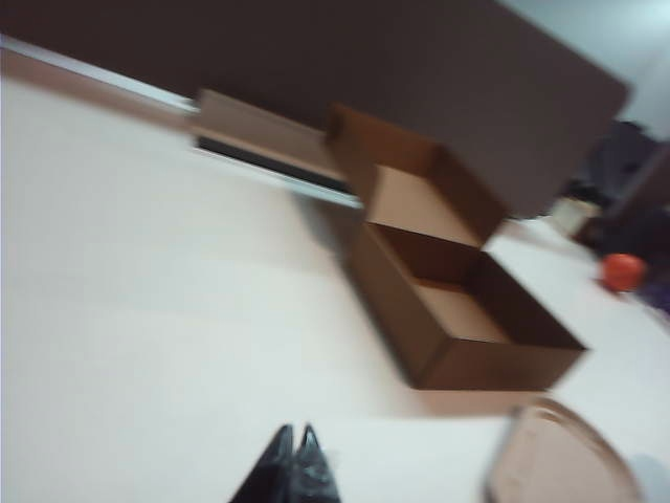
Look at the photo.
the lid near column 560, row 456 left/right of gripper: right
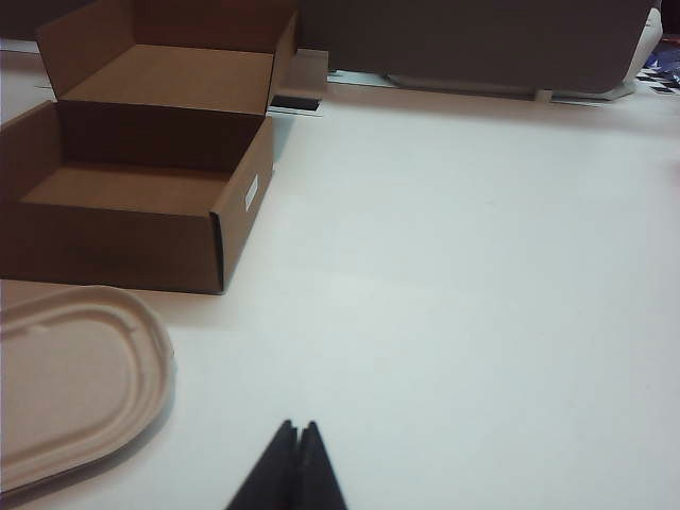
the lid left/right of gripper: left
